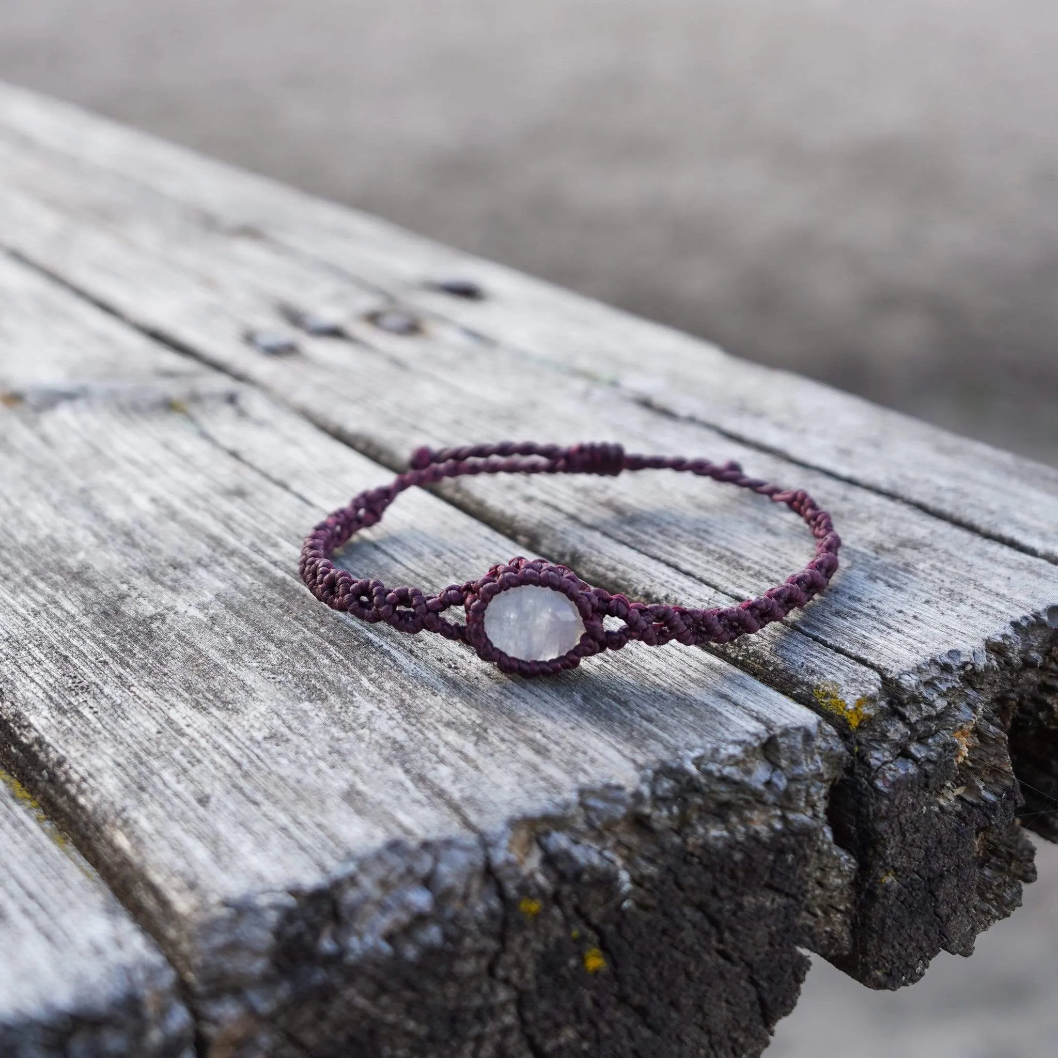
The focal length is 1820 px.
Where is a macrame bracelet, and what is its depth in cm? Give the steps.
Pixel: (546, 586)
Opposite edges: (300, 565), (829, 574)
Span in the image = sqrt((829 - 300)^2 + (574 - 565)^2) = 529 px
Real span ≈ 6.6 cm
Depth = focal length * real span / span in the image = 1820 * 6.6 / 529 = 22.7 cm
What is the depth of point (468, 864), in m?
0.193
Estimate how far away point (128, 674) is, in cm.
21.9
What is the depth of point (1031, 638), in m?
0.236
